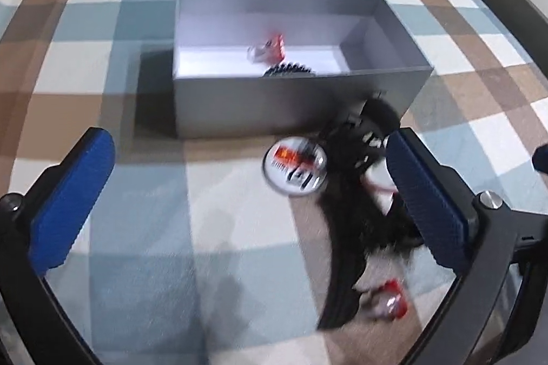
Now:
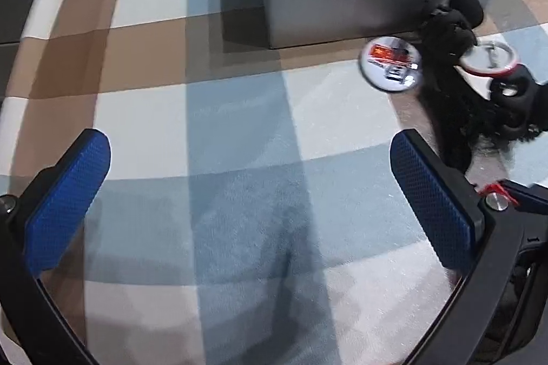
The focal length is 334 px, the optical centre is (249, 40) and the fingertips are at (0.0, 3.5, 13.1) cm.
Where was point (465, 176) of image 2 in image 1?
[357, 280]
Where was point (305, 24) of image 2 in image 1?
[211, 122]
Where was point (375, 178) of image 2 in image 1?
[266, 276]
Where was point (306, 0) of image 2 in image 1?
[212, 103]
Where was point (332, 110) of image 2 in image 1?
[229, 208]
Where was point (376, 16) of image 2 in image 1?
[286, 117]
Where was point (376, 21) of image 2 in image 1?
[286, 121]
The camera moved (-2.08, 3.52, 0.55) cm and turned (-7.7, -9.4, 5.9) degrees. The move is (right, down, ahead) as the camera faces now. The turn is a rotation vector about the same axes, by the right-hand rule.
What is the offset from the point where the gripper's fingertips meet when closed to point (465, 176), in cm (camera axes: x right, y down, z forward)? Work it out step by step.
Same point in image 1: (357, 280)
Lens distortion: too large to triangulate
Estimated depth ≈ 15.3 cm
Right of the camera ≈ 12.6 cm
Down from the camera ≈ 8.0 cm
Offset = (right, down, depth) − fingertips = (12.6, 8.0, 15.3) − (0.0, 3.5, 13.1) = (12.6, 4.5, 2.2) cm
Between the fingers? no
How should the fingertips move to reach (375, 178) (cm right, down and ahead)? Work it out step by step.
Same point in image 1: (266, 276)
Lens distortion: too large to triangulate
Estimated depth ≈ 16.2 cm
Right of the camera ≈ 6.9 cm
Down from the camera ≈ 7.5 cm
Offset = (right, down, depth) − fingertips = (6.9, 7.5, 16.2) − (0.0, 3.5, 13.1) = (6.9, 4.0, 3.1) cm
Between the fingers? no
